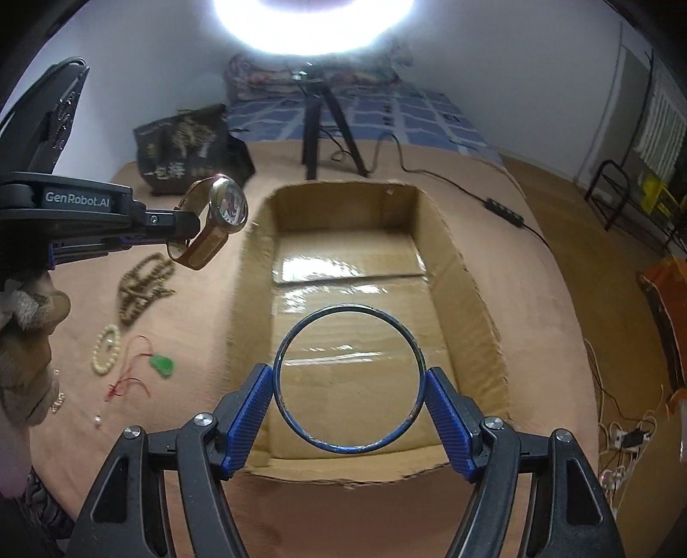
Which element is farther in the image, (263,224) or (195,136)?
(195,136)

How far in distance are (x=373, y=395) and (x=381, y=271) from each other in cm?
12.7

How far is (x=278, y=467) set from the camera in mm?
155

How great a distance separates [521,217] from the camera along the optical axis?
1.123 ft

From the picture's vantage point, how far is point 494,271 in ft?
0.935

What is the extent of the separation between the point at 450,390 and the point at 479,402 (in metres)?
0.105

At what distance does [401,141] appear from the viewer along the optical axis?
20.83 inches

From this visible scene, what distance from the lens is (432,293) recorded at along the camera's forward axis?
0.827 feet

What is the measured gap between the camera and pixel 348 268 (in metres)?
0.271

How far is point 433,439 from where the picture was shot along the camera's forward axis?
0.175 m

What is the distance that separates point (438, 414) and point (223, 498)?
0.269 feet

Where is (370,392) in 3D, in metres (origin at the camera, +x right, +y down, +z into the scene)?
(0.020, 0.074, 0.199)

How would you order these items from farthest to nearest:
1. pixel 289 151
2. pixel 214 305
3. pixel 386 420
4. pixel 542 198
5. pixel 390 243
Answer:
1. pixel 542 198
2. pixel 289 151
3. pixel 390 243
4. pixel 214 305
5. pixel 386 420

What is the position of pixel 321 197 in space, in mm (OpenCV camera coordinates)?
(-26, -110, 274)

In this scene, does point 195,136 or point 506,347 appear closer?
point 506,347

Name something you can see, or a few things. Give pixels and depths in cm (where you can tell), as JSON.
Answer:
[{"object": "green pendant", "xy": [162, 365], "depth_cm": 21.0}, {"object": "cream bracelet", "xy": [105, 349]}, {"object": "cardboard box", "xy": [468, 301], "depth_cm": 19.5}, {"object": "bangle", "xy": [349, 380]}]

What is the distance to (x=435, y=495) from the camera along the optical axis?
0.504 feet

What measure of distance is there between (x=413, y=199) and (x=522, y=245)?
190mm
